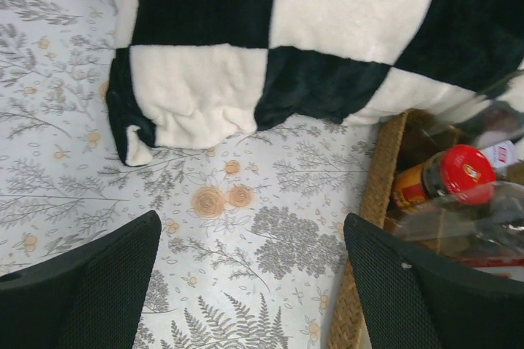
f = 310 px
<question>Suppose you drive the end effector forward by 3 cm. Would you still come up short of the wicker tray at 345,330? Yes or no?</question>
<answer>no</answer>
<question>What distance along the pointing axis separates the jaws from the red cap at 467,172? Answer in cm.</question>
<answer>Roughly 13.0 cm ahead of the tips.</answer>
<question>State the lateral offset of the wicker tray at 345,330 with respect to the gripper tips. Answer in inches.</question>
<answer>Looks like 3.9 in right.</answer>
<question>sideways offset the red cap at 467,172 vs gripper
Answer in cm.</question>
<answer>About 22.0 cm right, I think.</answer>
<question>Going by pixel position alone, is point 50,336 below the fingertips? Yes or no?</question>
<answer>Yes.</answer>
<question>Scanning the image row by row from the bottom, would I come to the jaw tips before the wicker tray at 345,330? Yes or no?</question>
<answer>No.</answer>
